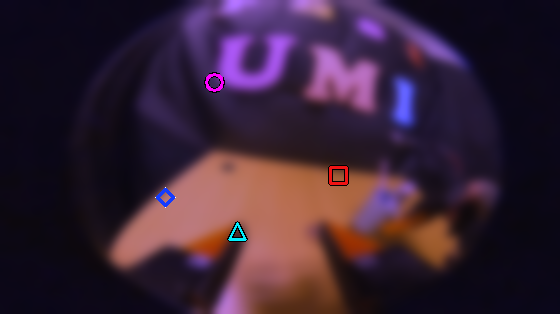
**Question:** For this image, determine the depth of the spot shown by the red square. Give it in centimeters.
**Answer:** approximately 62.9 cm

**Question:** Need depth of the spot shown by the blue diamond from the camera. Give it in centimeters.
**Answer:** approximately 29.4 cm

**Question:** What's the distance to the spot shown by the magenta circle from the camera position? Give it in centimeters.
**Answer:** approximately 46.0 cm

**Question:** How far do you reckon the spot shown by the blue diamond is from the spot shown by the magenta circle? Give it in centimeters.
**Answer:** approximately 48.5 cm

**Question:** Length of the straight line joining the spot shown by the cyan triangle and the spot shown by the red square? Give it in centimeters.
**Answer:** approximately 59.9 cm

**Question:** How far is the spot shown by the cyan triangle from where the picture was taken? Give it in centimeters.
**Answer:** approximately 11.7 cm

